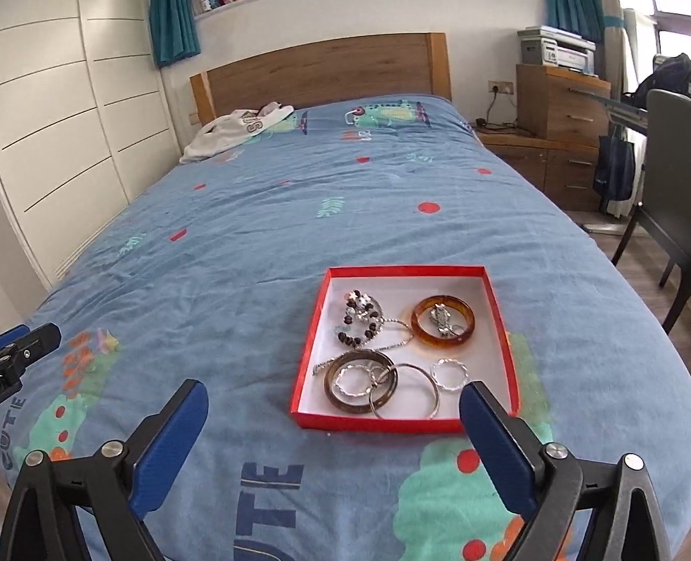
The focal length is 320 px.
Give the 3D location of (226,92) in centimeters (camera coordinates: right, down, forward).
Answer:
(-72.8, -118.7, 162.6)

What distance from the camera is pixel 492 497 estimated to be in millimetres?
191

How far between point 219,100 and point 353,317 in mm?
1918

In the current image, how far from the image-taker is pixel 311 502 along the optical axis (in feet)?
0.71

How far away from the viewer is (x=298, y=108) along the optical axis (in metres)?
1.67

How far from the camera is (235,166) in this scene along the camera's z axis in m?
1.07

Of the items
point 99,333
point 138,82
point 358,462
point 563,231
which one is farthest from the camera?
point 138,82

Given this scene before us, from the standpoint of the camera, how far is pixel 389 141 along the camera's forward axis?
106.3 cm

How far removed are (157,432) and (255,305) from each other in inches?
14.35

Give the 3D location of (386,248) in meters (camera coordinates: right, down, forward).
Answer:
(0.065, -0.050, 0.493)

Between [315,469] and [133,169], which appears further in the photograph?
[133,169]

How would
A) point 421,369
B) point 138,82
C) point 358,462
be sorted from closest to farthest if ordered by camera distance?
point 358,462 → point 421,369 → point 138,82

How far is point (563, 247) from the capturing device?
43.8 cm

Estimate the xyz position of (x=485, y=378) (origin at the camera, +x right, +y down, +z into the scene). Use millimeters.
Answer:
(145, 98, 290)

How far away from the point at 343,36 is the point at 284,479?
197.9 cm

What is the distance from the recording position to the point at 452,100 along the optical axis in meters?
1.57

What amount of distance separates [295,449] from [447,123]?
1398 millimetres

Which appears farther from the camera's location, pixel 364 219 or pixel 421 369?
pixel 364 219

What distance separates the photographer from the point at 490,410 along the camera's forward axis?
84 mm

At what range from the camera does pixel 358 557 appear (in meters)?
0.18

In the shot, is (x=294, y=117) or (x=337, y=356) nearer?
(x=337, y=356)

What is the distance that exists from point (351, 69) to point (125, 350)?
177.4cm

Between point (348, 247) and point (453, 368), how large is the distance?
0.27 meters
